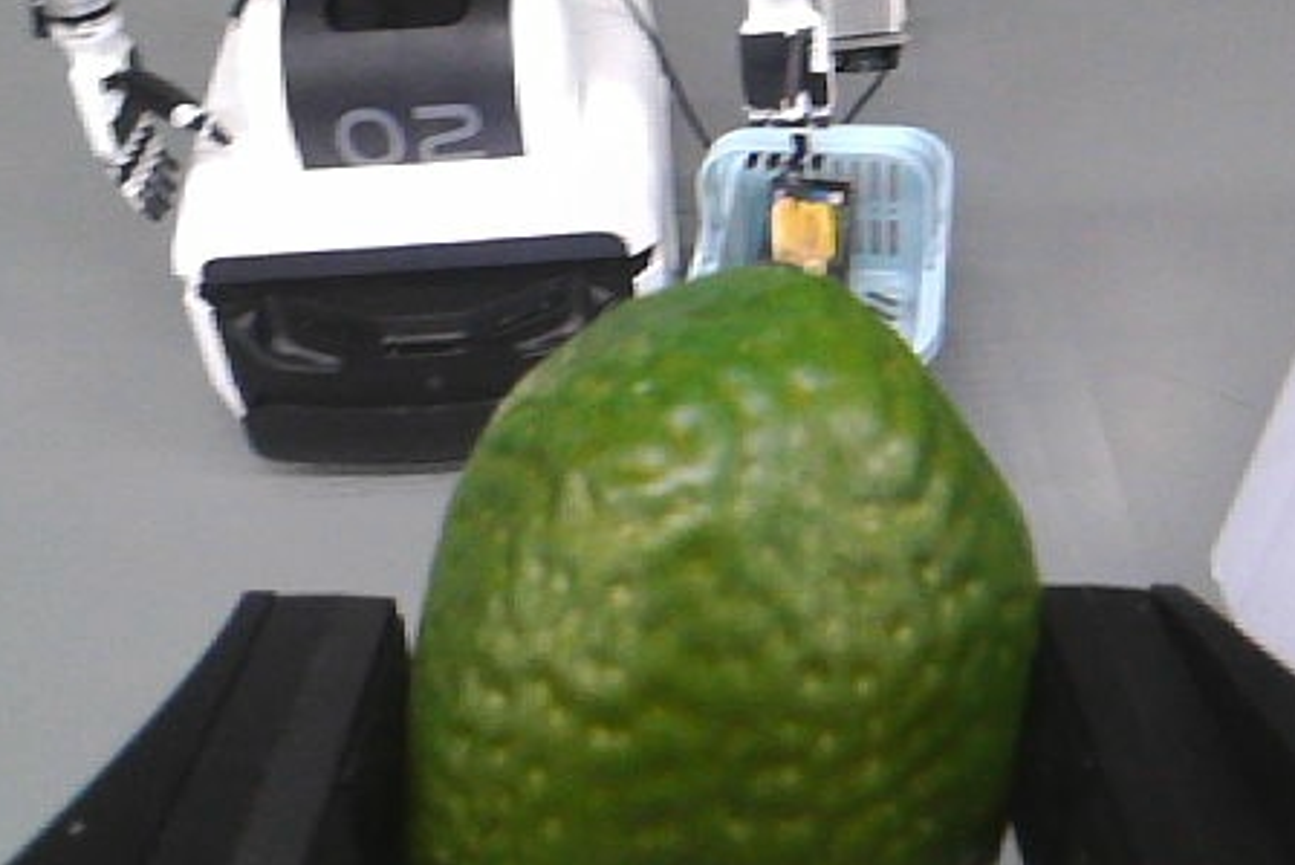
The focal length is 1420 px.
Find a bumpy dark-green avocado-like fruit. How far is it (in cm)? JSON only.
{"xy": [721, 663], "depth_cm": 9.9}
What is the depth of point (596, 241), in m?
1.31
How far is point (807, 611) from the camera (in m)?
0.10
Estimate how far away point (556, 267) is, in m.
1.33
